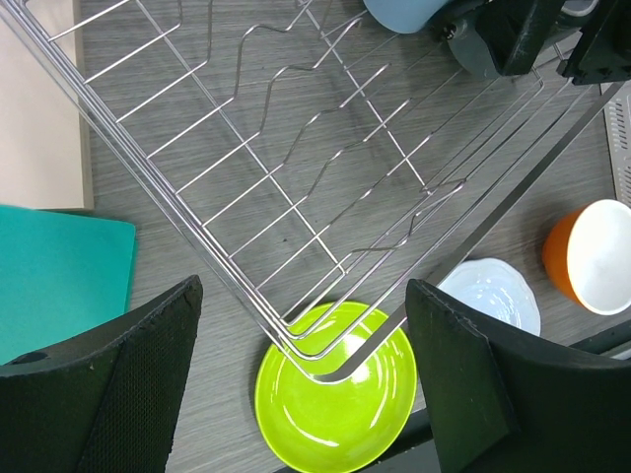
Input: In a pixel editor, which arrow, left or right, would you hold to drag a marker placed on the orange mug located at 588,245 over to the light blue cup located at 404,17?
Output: left
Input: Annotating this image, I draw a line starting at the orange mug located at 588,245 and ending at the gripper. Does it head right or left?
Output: left
